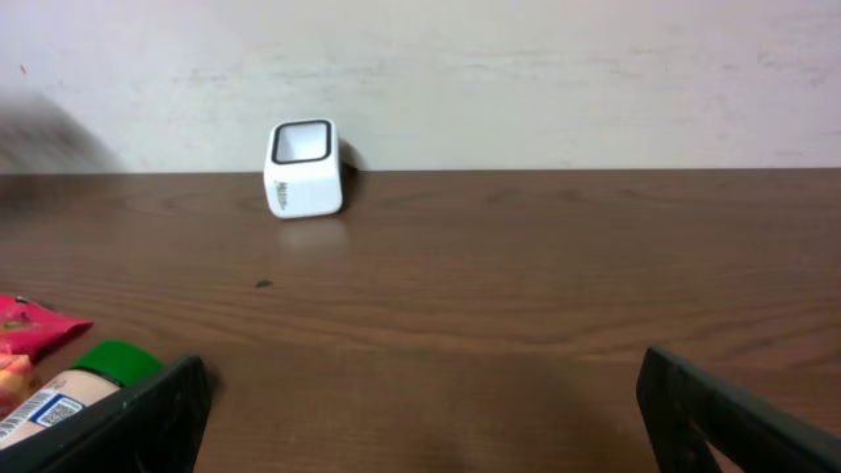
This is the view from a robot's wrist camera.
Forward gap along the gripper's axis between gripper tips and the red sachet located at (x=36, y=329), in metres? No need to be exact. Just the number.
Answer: 0.21
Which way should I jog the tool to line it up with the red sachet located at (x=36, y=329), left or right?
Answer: left
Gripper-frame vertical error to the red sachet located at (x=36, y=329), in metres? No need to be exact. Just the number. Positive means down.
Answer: 0.14
